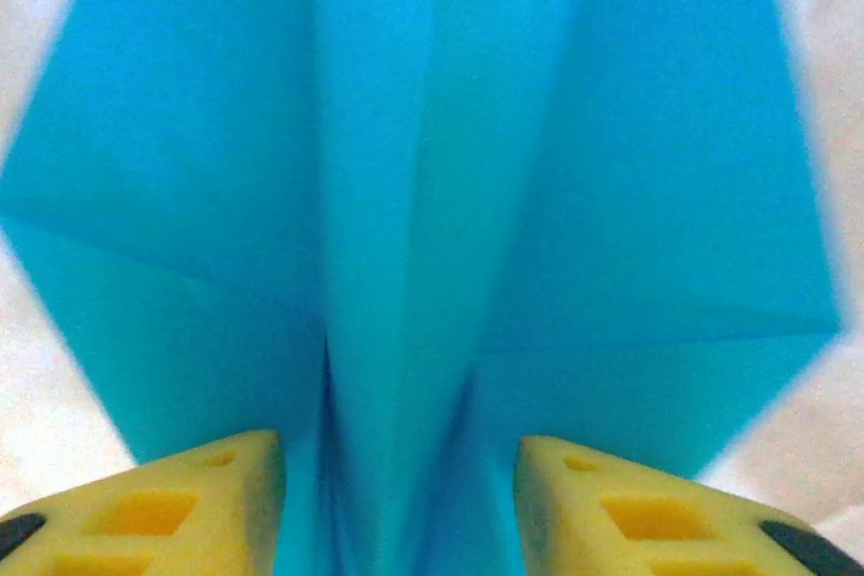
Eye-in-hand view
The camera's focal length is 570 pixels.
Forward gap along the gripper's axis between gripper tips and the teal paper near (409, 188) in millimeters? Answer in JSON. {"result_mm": 22}
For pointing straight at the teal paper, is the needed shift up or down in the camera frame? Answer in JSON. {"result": "up"}
